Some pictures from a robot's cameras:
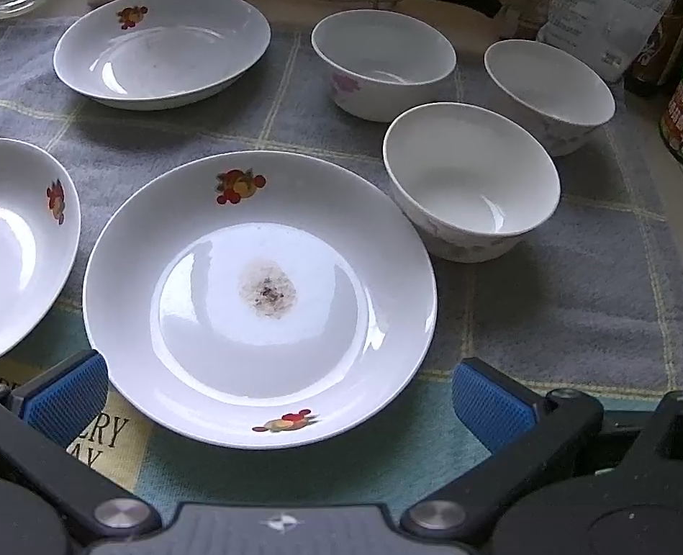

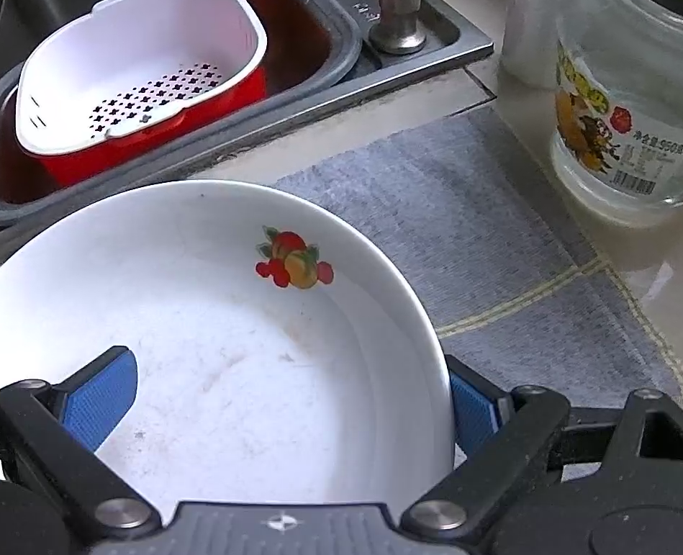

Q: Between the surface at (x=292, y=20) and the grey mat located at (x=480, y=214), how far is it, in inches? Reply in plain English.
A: A string stretched from the grey mat located at (x=480, y=214) to the surface at (x=292, y=20) would measure 9.7 inches.
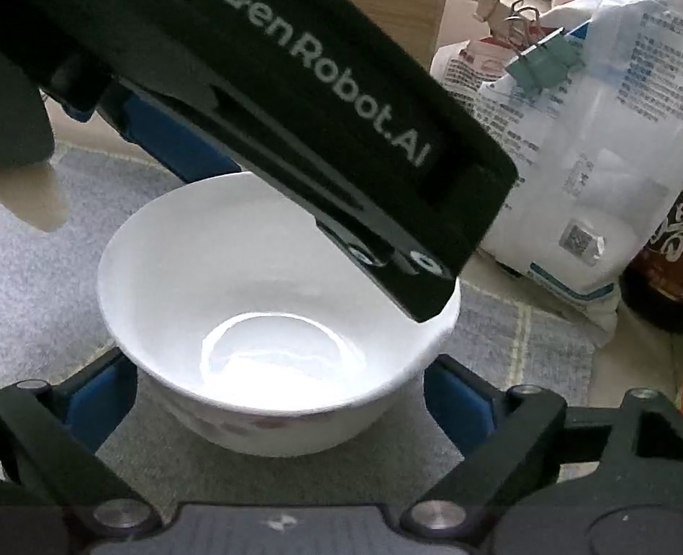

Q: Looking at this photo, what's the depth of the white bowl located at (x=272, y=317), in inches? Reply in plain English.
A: Looking through the camera, the white bowl located at (x=272, y=317) is about 8.0 inches away.
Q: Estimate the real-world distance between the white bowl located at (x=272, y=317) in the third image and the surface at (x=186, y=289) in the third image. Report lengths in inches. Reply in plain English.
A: Taking depth into account, the white bowl located at (x=272, y=317) in the third image and the surface at (x=186, y=289) in the third image are 1.4 inches apart.
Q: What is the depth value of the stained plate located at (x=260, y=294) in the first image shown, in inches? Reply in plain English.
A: Looking through the camera, the stained plate located at (x=260, y=294) in the first image shown is about 11.3 inches away.
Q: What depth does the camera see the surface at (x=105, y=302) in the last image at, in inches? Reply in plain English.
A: The camera is separated from the surface at (x=105, y=302) in the last image by 5.5 inches.
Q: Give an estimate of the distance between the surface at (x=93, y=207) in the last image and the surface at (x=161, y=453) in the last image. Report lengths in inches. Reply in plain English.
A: Measured point to point, the surface at (x=93, y=207) in the last image and the surface at (x=161, y=453) in the last image are 6.1 inches apart.
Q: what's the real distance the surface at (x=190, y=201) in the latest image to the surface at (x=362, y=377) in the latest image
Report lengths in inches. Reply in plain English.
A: Taking depth into account, the surface at (x=190, y=201) in the latest image and the surface at (x=362, y=377) in the latest image are 3.5 inches apart.
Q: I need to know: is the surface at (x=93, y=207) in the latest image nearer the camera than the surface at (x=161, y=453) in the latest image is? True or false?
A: false
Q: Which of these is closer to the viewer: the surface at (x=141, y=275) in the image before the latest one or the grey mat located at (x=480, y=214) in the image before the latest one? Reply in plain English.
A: Of the two, the surface at (x=141, y=275) in the image before the latest one and the grey mat located at (x=480, y=214) in the image before the latest one, the one nearest the camera is the surface at (x=141, y=275) in the image before the latest one.
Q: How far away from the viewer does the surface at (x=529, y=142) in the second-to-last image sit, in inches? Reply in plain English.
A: The photo places the surface at (x=529, y=142) in the second-to-last image at a depth of 11.5 inches.
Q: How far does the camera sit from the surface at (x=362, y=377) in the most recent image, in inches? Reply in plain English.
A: The surface at (x=362, y=377) in the most recent image appears at a camera distance of 7.3 inches.
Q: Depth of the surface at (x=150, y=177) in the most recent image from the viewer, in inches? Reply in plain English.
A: The surface at (x=150, y=177) in the most recent image sits 11.2 inches from the camera.
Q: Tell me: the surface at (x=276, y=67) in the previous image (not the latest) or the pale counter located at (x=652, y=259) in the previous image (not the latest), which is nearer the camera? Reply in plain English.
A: Between the surface at (x=276, y=67) in the previous image (not the latest) and the pale counter located at (x=652, y=259) in the previous image (not the latest), the one that comes first in depth is the pale counter located at (x=652, y=259) in the previous image (not the latest).
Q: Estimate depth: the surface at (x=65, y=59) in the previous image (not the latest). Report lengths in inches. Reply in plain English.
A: The surface at (x=65, y=59) in the previous image (not the latest) has a depth from the camera of 16.0 inches.
